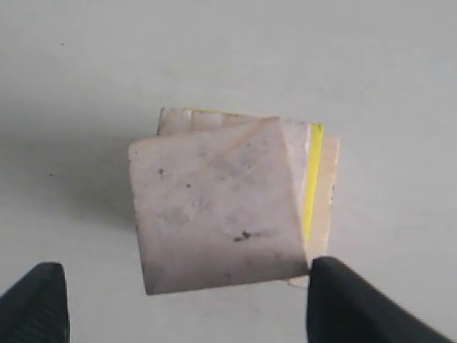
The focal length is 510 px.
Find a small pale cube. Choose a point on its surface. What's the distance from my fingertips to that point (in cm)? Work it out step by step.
Where the fingertips would meet: pixel (187, 298), depth ≈ 12.0 cm
Small pale cube: pixel (215, 206), depth ≈ 12.2 cm
Ahead = object depth - fingertip depth = 12.2 - 12.0 = 0.2 cm
Right of the fingertips ≈ 0.7 cm
Down from the fingertips ≈ -2.2 cm
Straight-line distance = √(ahead² + right² + down²) = √(0.2² + 0.7² + (-2.2)²) = 2.3 cm
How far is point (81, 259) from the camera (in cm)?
37.1
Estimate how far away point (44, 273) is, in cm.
10.9
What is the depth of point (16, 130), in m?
0.390
